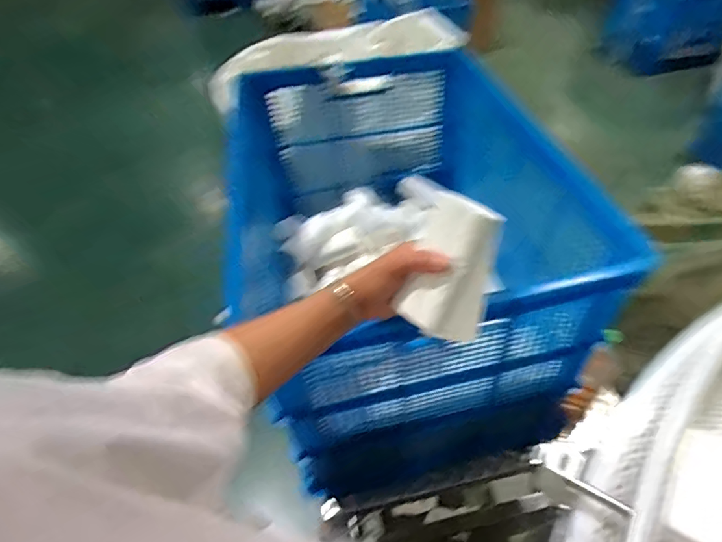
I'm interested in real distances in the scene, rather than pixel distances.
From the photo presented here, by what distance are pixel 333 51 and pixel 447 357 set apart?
190.8 centimetres

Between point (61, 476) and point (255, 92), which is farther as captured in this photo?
point (255, 92)

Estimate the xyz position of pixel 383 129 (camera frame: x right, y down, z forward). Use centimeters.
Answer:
(6.2, -36.8, 116.8)

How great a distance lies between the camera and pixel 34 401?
23.3 cm

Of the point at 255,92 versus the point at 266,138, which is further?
the point at 266,138

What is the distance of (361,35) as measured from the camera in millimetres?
2126

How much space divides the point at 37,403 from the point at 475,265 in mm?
332

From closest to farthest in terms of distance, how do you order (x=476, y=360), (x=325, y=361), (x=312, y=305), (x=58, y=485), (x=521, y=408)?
(x=58, y=485) < (x=312, y=305) < (x=325, y=361) < (x=476, y=360) < (x=521, y=408)

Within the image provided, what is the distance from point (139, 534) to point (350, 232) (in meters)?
0.893

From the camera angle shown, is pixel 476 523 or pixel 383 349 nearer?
pixel 383 349

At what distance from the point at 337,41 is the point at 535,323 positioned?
1888mm

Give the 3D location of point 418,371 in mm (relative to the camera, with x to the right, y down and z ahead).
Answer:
(85, 145, 644)

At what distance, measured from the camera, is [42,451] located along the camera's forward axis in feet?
0.631

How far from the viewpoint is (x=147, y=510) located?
0.207 metres

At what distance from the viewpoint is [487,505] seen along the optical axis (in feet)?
3.956

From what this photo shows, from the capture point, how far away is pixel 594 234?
1.139 m

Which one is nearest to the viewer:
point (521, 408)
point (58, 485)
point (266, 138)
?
point (58, 485)

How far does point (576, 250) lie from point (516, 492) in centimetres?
68.7

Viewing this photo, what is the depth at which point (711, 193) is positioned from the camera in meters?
1.069

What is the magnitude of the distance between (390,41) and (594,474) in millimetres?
2248

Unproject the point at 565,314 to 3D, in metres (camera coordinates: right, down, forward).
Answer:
(0.291, 0.062, 0.608)

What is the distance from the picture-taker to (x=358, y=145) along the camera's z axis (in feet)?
3.886

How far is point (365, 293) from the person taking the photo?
44.2cm
